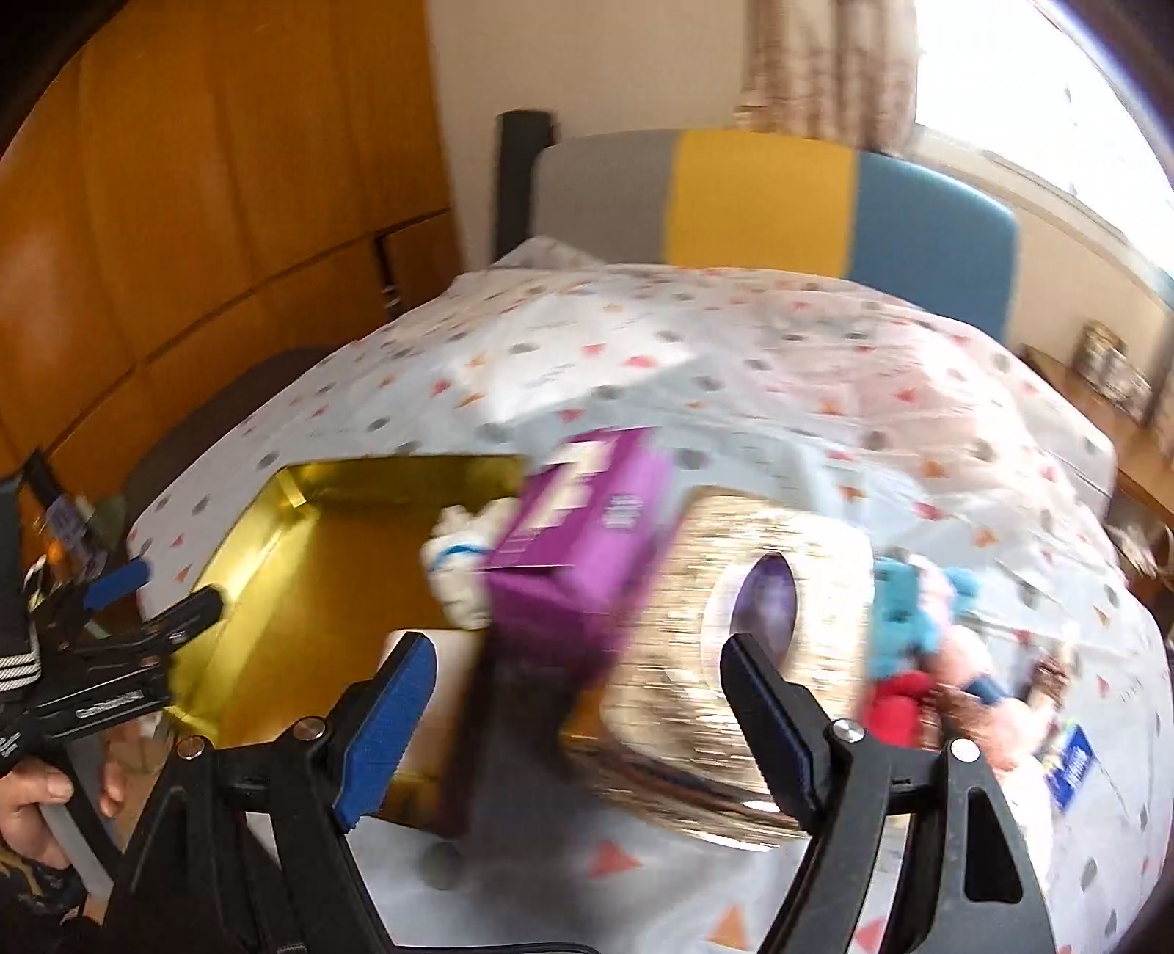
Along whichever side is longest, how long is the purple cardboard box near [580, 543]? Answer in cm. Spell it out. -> Thirteen centimetres
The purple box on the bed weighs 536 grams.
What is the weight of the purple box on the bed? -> 536 grams
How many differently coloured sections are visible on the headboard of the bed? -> The headboard has three differently coloured sections.
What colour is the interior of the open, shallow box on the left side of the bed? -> Gold
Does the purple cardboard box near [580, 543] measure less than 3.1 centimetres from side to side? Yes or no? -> No
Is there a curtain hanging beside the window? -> Yes, there is.
